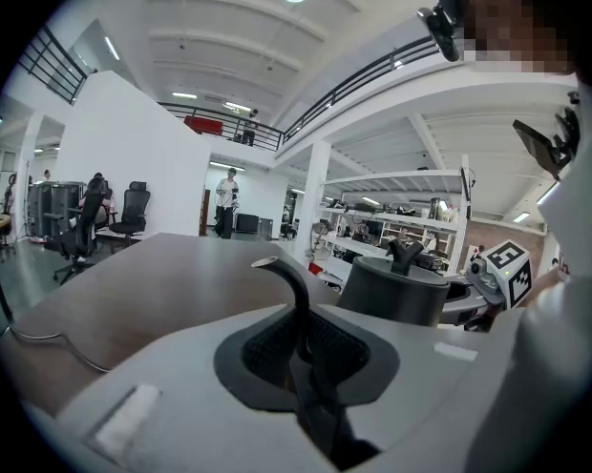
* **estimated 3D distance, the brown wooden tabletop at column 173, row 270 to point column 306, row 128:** 3.02 m
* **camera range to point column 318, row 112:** 2.77 m
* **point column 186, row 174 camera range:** 2.07 m
